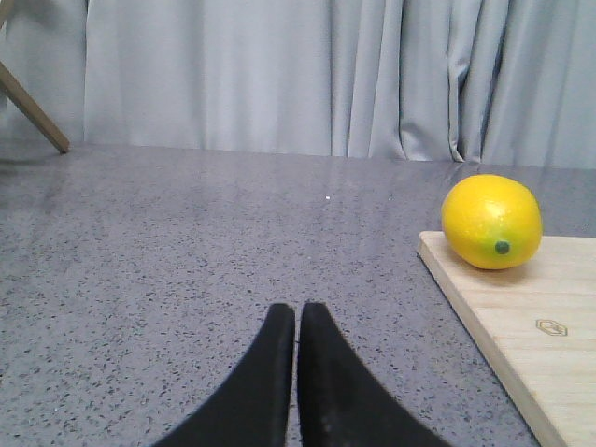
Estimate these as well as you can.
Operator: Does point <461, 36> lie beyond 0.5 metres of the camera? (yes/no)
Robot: yes
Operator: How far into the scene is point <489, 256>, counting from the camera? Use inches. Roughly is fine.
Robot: 12 inches
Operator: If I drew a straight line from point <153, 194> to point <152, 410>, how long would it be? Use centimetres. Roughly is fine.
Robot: 32 centimetres
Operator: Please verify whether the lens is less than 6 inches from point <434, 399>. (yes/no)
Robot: no
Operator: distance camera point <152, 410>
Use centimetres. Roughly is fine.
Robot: 22 centimetres
